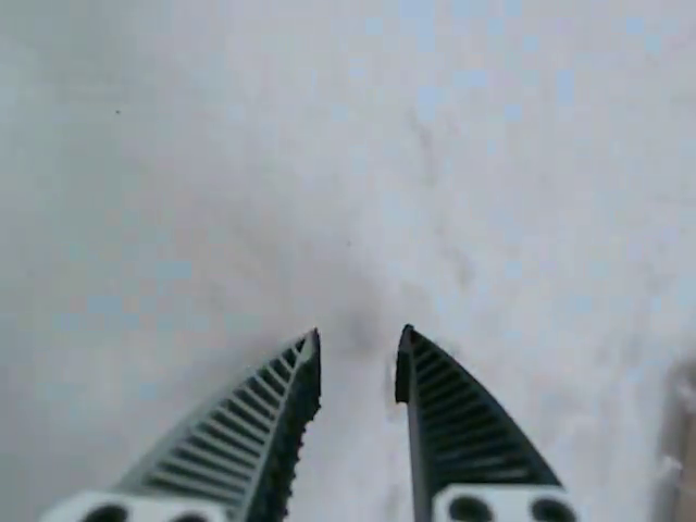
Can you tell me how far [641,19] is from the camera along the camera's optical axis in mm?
126

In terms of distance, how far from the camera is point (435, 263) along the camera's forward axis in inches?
5.25

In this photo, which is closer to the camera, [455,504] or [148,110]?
[455,504]

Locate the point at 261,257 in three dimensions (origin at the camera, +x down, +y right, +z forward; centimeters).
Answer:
(-0.2, -2.4, 13.5)

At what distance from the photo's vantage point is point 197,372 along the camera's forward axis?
0.455 feet

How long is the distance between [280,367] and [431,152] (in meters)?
0.068

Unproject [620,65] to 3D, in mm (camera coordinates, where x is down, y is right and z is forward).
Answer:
(-51, 71, 128)

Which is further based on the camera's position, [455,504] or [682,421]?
[682,421]

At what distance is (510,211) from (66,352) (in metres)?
0.130

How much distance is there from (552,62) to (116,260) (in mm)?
129

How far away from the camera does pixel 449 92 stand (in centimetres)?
13.0

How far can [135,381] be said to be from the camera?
140 mm

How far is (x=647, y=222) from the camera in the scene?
13.0cm

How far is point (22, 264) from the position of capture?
139 millimetres

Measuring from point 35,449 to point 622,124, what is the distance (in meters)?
0.187

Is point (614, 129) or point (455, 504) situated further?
point (614, 129)

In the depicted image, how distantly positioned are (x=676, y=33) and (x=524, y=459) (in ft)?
0.380

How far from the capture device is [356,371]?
13.6cm

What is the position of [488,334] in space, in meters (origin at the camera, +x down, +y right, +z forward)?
(0.020, 0.039, 0.134)

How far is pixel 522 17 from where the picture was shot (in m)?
0.128

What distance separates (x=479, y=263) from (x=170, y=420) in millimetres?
97
